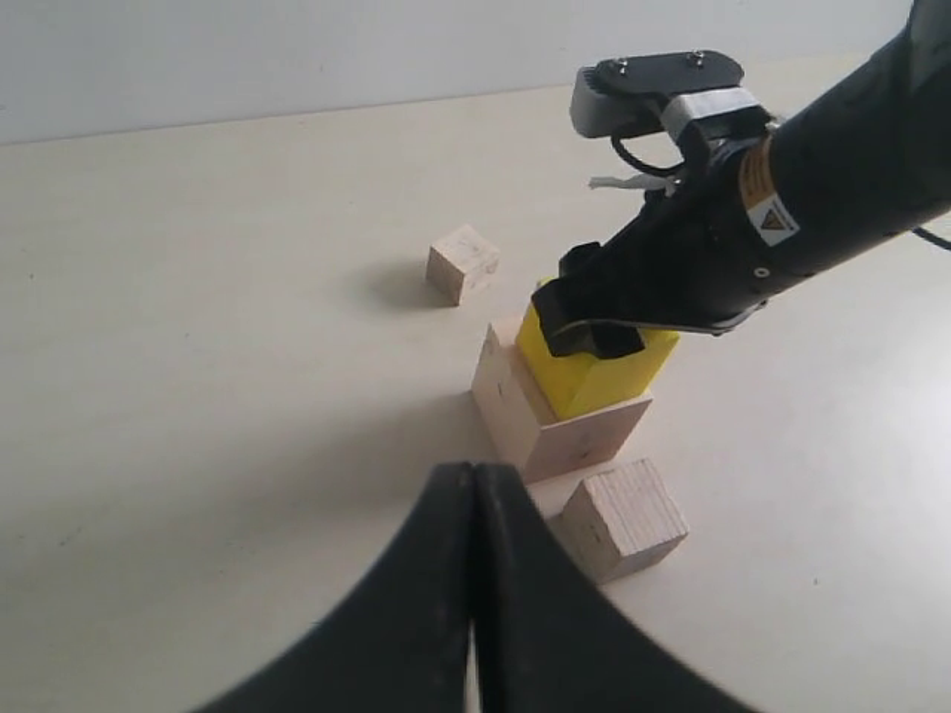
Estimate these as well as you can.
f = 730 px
| larger camera distance the tiny pale wood cube at pixel column 462, row 265 or the smaller cube at pixel column 624, row 519 | The tiny pale wood cube. |
| the tiny pale wood cube at pixel column 462, row 265 - width | 5 centimetres. |
